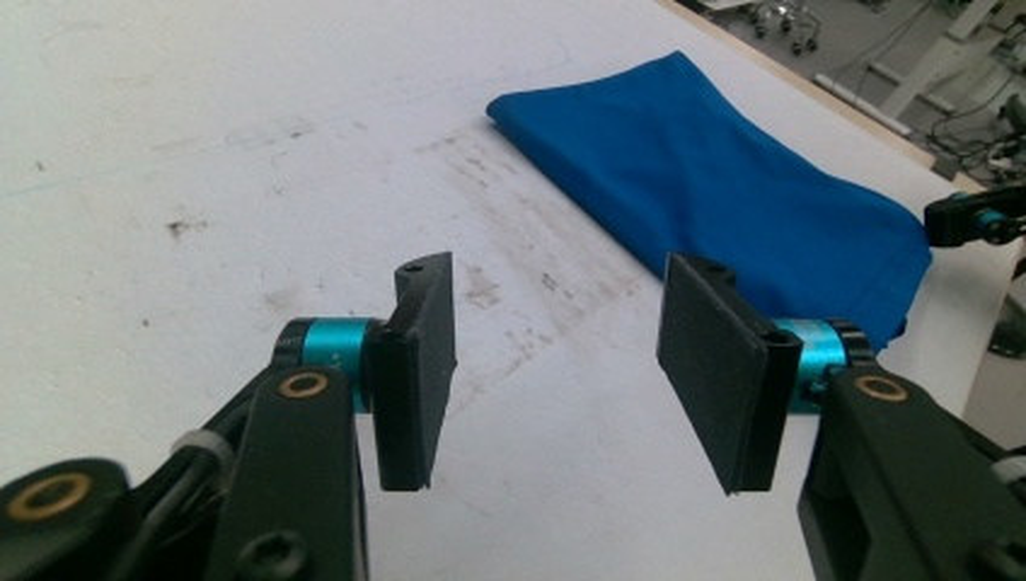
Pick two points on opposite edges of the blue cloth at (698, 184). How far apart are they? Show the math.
Real span ≈ 22.9 cm
Edges: (558, 87), (902, 325)
Apparent span = √((902 − 558)² + (325 − 87)²) = 418 px
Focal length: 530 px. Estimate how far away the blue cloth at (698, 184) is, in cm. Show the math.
Distance = focal length × real span / apparent span = 530 × 22.9 / 418 = 29.0 cm
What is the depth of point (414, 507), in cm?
15.0
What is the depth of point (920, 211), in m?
0.382
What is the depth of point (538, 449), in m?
0.172
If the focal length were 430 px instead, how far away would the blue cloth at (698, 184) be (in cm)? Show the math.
Distance = focal length × real span / apparent span = 430 × 22.9 / 418 = 23.6 cm
